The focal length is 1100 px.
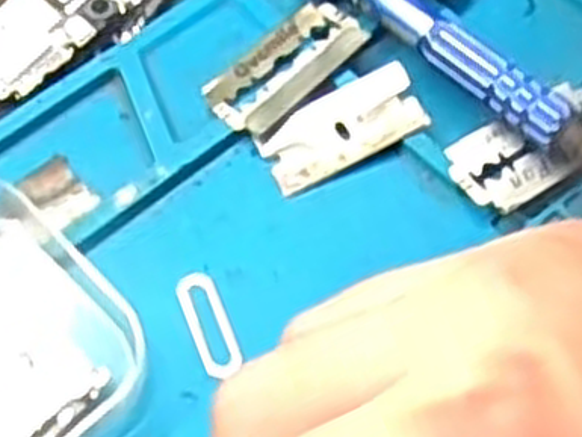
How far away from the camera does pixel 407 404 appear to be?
155mm

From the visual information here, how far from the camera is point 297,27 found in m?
0.276

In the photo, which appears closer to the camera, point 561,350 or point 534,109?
point 561,350

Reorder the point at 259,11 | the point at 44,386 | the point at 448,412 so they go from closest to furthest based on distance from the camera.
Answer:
the point at 448,412 < the point at 44,386 < the point at 259,11

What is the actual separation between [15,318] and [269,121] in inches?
2.90

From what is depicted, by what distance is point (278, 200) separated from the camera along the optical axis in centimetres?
25.7

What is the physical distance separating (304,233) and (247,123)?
0.031 metres

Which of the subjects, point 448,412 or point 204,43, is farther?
point 204,43

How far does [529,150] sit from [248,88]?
7.0cm

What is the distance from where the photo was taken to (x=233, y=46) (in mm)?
277

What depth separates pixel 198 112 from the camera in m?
0.266

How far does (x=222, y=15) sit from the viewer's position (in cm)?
28.2

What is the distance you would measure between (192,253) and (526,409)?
117 mm

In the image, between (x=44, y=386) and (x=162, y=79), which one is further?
(x=162, y=79)

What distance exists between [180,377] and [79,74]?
8.4 centimetres

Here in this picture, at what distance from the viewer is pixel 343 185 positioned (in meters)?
0.258

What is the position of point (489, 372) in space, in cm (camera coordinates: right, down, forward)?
(2.8, 2.2, 15.2)

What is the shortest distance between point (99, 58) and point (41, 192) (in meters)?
0.039

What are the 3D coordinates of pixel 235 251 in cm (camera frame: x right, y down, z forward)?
(-1.3, 0.7, 25.1)

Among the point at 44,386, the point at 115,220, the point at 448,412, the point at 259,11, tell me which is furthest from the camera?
the point at 259,11

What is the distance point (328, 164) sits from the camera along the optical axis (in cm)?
25.9

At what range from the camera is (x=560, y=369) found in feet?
0.502

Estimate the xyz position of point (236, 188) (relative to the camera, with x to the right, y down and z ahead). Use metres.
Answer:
(-0.013, -0.007, 0.259)
